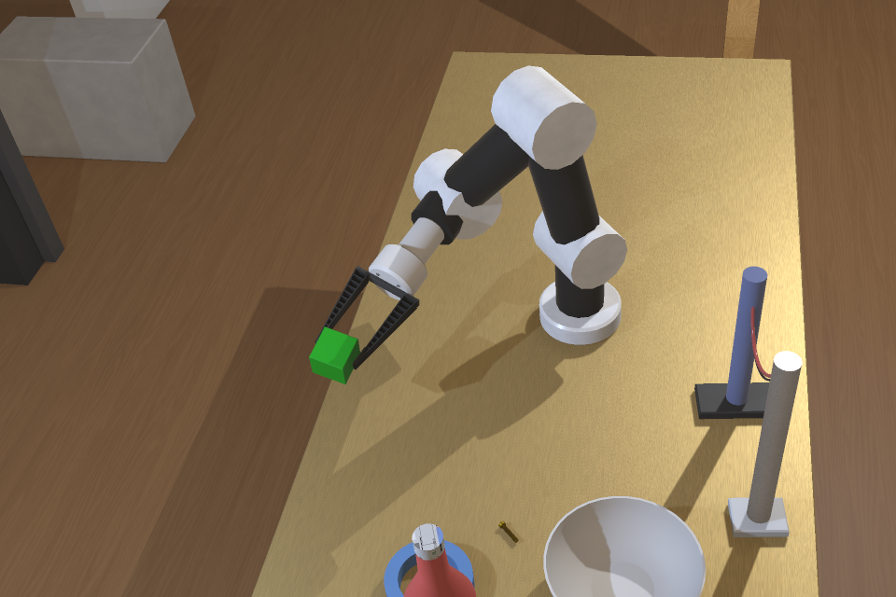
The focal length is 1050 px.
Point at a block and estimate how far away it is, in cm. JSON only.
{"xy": [334, 355], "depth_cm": 138.6}
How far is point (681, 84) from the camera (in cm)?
205.2
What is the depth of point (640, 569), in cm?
129.0
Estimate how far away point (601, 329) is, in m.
1.557
